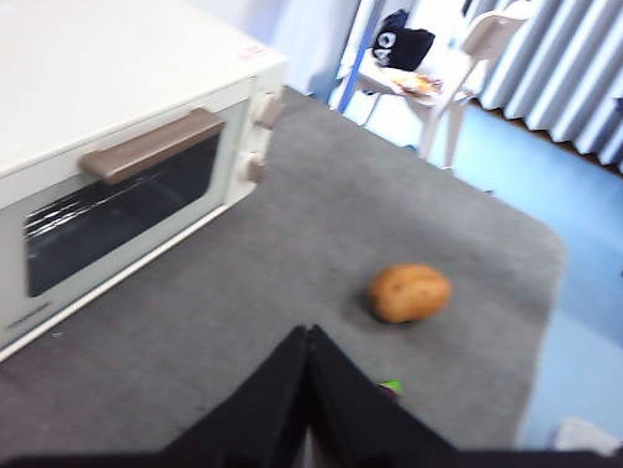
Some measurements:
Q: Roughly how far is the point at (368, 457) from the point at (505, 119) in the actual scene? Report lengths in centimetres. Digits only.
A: 356.2
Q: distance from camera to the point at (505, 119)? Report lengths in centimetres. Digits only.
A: 336.4
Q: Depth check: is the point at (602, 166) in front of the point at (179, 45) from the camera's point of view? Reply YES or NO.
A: NO.
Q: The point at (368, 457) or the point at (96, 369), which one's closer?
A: point at (368, 457)
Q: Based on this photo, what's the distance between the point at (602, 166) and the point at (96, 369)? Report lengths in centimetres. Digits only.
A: 334.8
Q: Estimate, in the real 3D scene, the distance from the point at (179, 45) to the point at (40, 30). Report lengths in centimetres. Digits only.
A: 11.6
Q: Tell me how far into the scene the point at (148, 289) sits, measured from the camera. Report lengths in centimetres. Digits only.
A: 55.7
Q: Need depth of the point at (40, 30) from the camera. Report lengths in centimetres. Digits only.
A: 46.1
